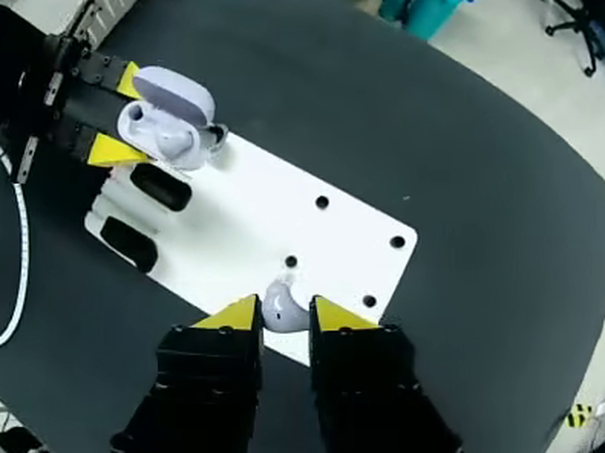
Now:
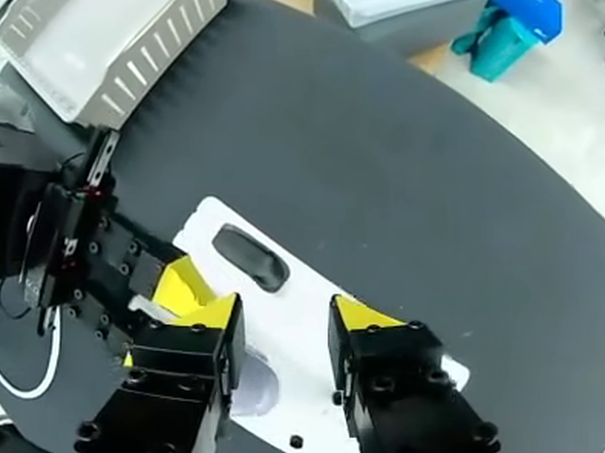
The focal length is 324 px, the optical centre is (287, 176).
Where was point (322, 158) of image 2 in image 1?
[253, 62]
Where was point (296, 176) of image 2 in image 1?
[232, 77]
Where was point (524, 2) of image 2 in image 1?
out of view
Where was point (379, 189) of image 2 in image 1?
[302, 79]
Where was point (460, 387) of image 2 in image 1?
[412, 247]
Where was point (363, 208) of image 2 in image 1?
[290, 95]
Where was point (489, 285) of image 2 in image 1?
[416, 152]
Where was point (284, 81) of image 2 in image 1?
[218, 14]
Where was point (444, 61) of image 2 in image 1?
hidden
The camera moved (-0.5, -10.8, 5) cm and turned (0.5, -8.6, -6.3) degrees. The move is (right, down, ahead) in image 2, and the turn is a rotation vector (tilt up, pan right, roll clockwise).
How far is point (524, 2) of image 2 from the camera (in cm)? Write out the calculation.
Same point in image 1: out of view, so can't triangulate
Estimated depth ≈ 74.4 cm
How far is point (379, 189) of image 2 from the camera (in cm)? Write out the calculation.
Same point in image 1: (302, 79)
Lens distortion: small
Corrected for the turn = (302, 79) rotated by (-0.5, 8.6, 6.3) degrees = (362, 85)
Parallax in y = 85 - 189 = -104 px
Pixels from centre = 85 - 176 = -91 px
Depth = (focal length * move down - pixels from centre * move ahead) / parallax = (324 * (-10.8) - (-91) * 5) / (-104) = (-3499.2 - (-455)) / (-104) = -3044.2 / (-104) = 29.3 cm
